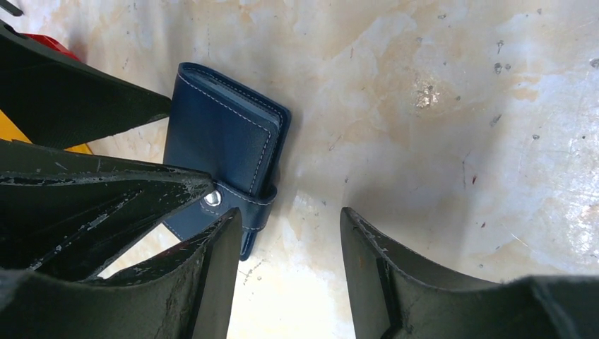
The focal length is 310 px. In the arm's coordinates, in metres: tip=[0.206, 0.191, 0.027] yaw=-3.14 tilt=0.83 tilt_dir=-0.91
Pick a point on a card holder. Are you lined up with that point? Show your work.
Card holder: pixel (227, 123)
Where the gripper would land, going straight down: (309, 203)
Error right in the picture ≈ -0.034 m
Error up in the picture ≈ 0.042 m
Picture right, in the arm's axes = (cos(yaw), sin(yaw)) = (cos(-3.14), sin(-3.14)) = (-1.000, -0.002)
Picture up, in the arm's axes = (-sin(yaw), cos(yaw)) = (0.002, -1.000)
Move = error right × picture right + error up × picture up = -0.034 × (-1.000, -0.002) + 0.042 × (0.002, -1.000) = (0.034, -0.042) m
New position = tip + move = (0.206, 0.191) + (0.034, -0.042) = (0.240, 0.149) m
Distance to move = √(0.034² + (-0.042)²) = 0.054 m
Lined up (within 0.02 m)? 0.054 ≥ 0.02, so no
